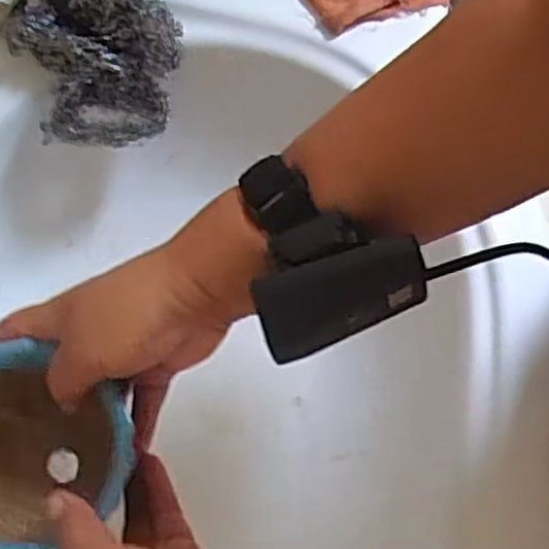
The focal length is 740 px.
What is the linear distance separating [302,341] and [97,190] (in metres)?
0.303

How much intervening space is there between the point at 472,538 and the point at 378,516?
54mm

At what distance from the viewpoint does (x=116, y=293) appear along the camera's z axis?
1.159 ft

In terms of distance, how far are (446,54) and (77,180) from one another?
0.330 m

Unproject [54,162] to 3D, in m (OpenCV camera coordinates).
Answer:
(-0.164, -0.084, 0.531)

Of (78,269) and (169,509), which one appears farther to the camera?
(78,269)

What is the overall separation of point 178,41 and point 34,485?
283 mm

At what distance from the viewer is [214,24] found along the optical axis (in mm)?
477

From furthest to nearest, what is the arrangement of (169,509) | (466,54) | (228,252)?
(169,509) > (228,252) > (466,54)

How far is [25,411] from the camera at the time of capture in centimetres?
41.1

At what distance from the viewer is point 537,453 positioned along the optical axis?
44.9 centimetres

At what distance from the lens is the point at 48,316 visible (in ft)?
1.217

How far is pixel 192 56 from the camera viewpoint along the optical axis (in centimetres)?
47.6

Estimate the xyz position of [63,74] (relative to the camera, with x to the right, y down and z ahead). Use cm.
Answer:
(-13.3, -12.6, 44.5)

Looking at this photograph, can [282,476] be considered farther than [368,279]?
Yes

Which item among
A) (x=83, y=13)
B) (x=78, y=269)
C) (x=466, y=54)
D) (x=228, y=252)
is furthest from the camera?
(x=78, y=269)

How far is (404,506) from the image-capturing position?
46.4cm

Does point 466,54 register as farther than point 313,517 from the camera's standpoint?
No

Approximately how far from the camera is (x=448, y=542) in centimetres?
45.2

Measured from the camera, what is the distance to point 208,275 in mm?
332

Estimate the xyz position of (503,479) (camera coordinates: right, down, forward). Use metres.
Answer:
(0.130, 0.117, 0.452)

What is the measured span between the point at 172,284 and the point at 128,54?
18.7cm

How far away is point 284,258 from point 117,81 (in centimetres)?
20.9
